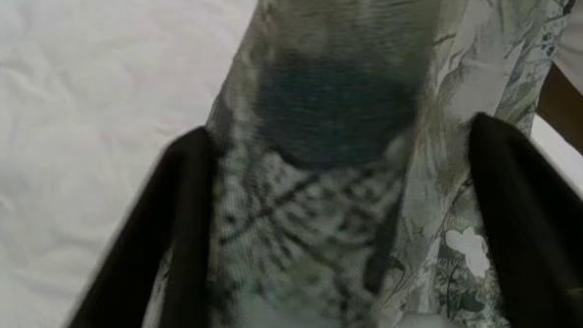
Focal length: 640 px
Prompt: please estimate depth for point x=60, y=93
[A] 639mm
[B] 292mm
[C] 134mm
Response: [A] 639mm

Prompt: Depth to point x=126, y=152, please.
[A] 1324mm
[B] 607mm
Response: [B] 607mm

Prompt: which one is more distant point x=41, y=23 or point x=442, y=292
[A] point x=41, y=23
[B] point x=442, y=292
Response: [A] point x=41, y=23

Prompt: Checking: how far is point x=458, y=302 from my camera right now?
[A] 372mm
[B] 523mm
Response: [B] 523mm

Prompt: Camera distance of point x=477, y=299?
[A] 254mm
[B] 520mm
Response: [B] 520mm

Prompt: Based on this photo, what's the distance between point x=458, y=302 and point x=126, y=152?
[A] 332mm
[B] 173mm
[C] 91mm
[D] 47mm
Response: [A] 332mm

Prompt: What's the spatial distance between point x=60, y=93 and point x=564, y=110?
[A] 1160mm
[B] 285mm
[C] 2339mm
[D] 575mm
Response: [A] 1160mm

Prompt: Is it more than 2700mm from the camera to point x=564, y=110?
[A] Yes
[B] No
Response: [B] No

